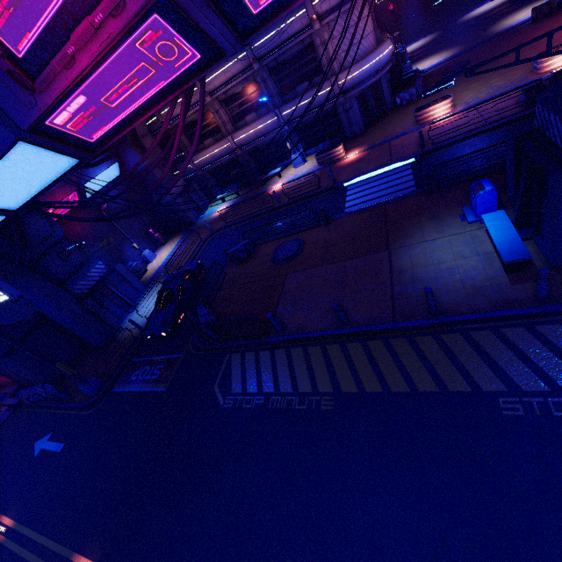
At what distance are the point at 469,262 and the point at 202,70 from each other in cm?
961

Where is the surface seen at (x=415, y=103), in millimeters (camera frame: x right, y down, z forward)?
(10696, -14110, 22297)

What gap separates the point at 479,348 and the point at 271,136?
2310 centimetres

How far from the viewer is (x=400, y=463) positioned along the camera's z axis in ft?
22.3

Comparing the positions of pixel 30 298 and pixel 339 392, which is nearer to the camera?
pixel 339 392

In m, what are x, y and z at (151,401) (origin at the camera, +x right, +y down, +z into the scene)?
(-5.86, 5.46, 12.70)

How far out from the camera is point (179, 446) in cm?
1023

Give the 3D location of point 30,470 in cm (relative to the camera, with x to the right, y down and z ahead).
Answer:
(-1197, 904, 1342)

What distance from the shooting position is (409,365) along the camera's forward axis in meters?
8.31

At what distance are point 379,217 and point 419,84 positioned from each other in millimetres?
16541

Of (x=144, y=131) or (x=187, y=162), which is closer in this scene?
(x=187, y=162)

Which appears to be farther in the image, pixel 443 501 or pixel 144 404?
pixel 144 404

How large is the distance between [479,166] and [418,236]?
4.24m

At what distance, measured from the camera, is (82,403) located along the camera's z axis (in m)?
15.0

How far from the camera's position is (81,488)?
11.1 meters

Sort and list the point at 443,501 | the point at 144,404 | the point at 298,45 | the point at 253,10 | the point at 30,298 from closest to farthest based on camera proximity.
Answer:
1. the point at 253,10
2. the point at 443,501
3. the point at 144,404
4. the point at 30,298
5. the point at 298,45

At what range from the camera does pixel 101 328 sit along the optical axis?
60.5 ft

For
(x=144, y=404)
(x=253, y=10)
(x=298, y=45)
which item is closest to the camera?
(x=253, y=10)

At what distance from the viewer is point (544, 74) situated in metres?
15.9

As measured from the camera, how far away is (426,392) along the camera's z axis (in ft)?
24.9

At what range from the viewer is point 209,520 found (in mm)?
7965

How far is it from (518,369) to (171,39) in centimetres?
1030

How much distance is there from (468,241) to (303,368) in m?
7.58
